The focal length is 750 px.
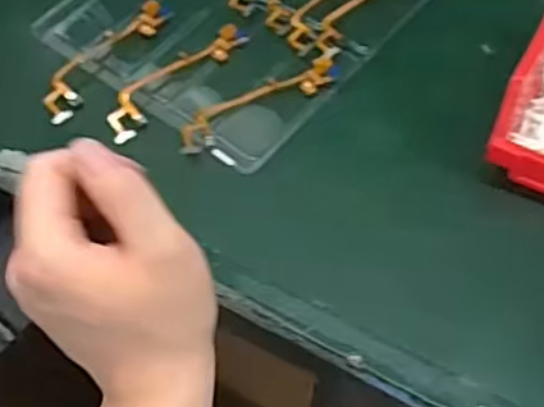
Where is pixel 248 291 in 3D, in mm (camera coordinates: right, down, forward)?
(-14, 53, 453)

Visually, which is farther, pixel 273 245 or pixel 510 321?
pixel 273 245

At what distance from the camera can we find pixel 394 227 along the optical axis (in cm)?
46.7

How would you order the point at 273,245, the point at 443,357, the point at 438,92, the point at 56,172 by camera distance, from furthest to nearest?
1. the point at 438,92
2. the point at 273,245
3. the point at 443,357
4. the point at 56,172

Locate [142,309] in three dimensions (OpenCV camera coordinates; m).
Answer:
(-0.051, 0.042, 0.295)

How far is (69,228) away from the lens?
11.72 inches

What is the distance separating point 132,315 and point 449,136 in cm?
27.9

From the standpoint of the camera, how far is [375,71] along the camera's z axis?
1.787 ft

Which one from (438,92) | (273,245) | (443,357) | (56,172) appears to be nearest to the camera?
(56,172)

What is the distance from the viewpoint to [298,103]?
53.7 centimetres

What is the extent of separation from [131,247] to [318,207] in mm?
206

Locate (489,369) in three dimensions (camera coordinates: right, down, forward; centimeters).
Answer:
(12.2, 9.3, 41.2)

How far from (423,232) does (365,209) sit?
0.041 m

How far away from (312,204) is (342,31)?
0.160 meters

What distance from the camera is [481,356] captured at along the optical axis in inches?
16.34

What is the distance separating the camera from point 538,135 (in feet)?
1.636

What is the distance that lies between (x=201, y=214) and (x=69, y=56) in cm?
18.3

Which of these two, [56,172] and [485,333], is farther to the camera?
[485,333]

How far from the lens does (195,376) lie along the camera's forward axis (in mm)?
309

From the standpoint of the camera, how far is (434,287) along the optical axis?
438mm

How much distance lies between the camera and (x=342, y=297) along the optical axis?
0.446 meters

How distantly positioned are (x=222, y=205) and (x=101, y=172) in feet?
0.612
